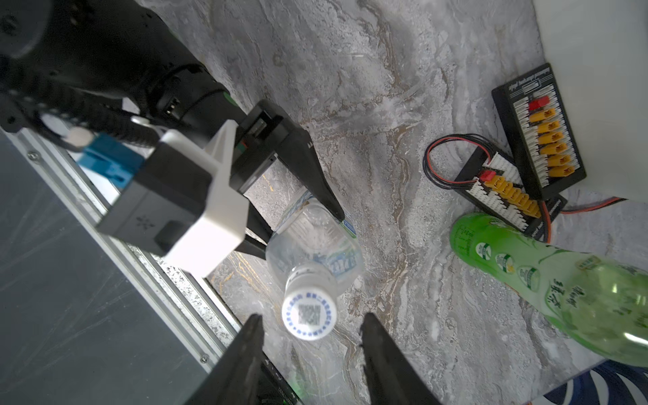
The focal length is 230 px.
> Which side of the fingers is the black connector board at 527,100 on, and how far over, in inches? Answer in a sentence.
With respect to the gripper tips, the lateral displacement of the black connector board at 527,100 is 10.1in to the right.
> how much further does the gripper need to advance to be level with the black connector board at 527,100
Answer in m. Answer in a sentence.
In the gripper's forward direction, the gap from the tips to the black connector board at 527,100 measures 0.233m.
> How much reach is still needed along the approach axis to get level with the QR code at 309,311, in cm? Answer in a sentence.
The gripper's remaining advance to be level with the QR code at 309,311 is 1.3cm.
